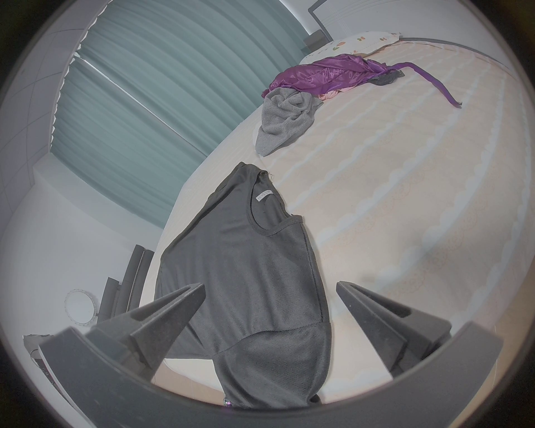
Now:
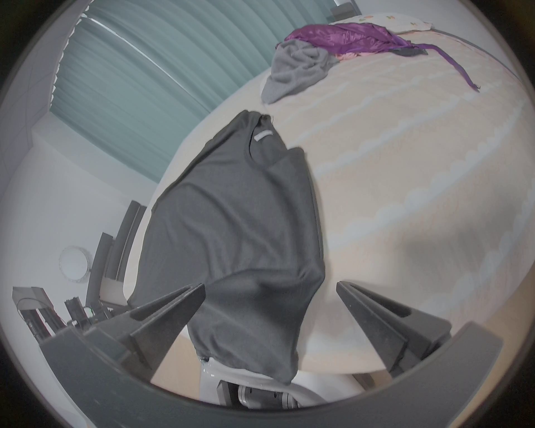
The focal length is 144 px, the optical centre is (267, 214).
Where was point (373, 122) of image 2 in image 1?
[366, 178]
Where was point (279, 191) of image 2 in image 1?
[288, 259]
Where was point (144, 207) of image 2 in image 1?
[149, 252]
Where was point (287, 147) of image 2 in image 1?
[289, 211]
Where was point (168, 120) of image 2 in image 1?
[168, 166]
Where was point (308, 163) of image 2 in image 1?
[311, 229]
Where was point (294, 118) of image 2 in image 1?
[290, 175]
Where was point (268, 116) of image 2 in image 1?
[266, 172]
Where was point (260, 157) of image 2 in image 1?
[263, 218]
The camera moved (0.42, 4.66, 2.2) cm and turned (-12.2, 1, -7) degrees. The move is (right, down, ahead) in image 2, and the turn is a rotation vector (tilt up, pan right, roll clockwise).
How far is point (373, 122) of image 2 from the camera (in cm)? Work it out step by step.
Same point in image 1: (366, 178)
Lens distortion: too large to triangulate
Depth ≈ 12.9 cm
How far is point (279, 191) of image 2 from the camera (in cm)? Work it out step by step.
Same point in image 1: (288, 259)
Lens distortion: small
Without the rotation = (288, 259) rotated by (12.2, -1, 7) degrees = (281, 229)
Disparity in y = 229 - 191 = 38 px
Pixels from centre = 229 - 214 = 15 px
Depth = (focal length · move down - pixels from centre · move ahead) / disparity = (144 · 4.66 - 15 · 2.2) / 38 = (671.04 - 33) / 38 = 638.04 / 38 = 16.8 cm
